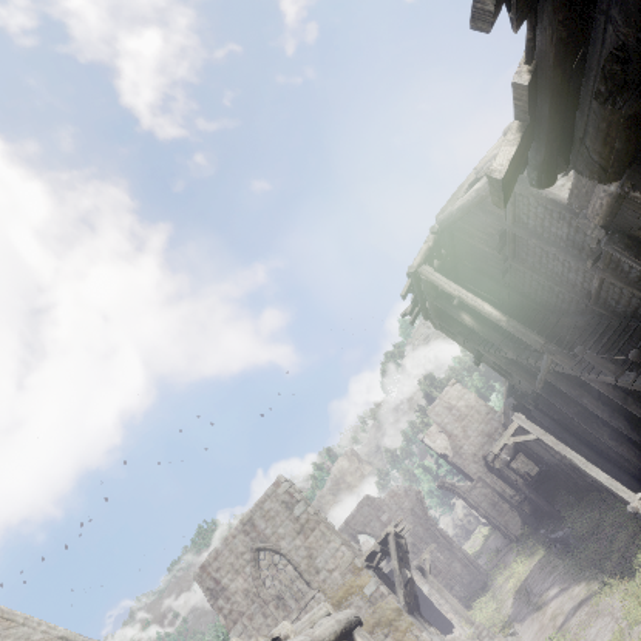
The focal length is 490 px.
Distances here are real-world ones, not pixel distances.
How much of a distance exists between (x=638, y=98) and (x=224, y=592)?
2462 centimetres

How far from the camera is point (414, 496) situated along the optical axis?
46264mm

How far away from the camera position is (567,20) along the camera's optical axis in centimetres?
357

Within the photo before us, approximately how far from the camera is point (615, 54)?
3691 mm

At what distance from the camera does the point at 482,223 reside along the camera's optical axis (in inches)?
709

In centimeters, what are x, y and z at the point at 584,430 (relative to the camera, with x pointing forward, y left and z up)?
(2273, -1076, -431)

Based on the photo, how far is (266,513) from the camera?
79.6ft

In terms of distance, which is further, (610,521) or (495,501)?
(495,501)

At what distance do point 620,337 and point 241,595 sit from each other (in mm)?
18454

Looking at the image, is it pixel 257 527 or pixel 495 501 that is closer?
pixel 257 527

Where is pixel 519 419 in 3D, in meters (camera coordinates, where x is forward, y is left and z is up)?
(17.21, -6.22, -2.99)

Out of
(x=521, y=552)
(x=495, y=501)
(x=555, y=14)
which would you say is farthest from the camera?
(x=495, y=501)

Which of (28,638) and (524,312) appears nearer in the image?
(28,638)

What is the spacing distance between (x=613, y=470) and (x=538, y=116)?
21.6m

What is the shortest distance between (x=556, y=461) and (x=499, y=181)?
94.6 ft

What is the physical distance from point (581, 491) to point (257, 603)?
21.0 m

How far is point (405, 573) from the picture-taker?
22155 mm

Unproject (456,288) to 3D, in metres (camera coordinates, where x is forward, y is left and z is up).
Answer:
(19.09, -4.92, 1.36)

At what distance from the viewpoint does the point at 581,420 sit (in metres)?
20.8

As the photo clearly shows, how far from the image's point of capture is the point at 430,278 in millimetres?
19653

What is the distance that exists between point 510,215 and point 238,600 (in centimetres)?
1953

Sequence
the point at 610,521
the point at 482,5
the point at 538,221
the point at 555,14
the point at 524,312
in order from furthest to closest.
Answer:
the point at 610,521
the point at 524,312
the point at 538,221
the point at 555,14
the point at 482,5

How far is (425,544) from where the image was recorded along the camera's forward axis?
4444cm
